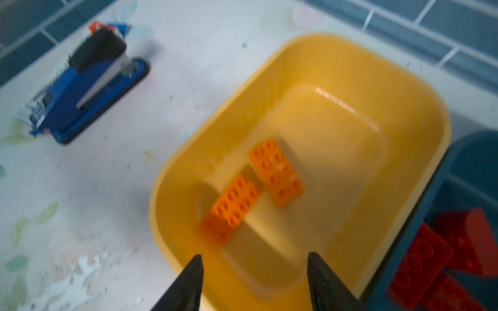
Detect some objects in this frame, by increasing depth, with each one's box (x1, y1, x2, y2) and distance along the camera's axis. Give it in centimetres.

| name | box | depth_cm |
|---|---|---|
| red toy brick | [389, 223, 453, 310] | 15.2 |
| orange toy brick | [200, 213, 233, 244] | 17.7 |
| orange toy brick | [250, 139, 305, 207] | 17.9 |
| orange toy brick | [211, 174, 260, 228] | 18.1 |
| yellow plastic bin | [149, 34, 451, 311] | 21.5 |
| blue stapler | [25, 28, 149, 145] | 22.8 |

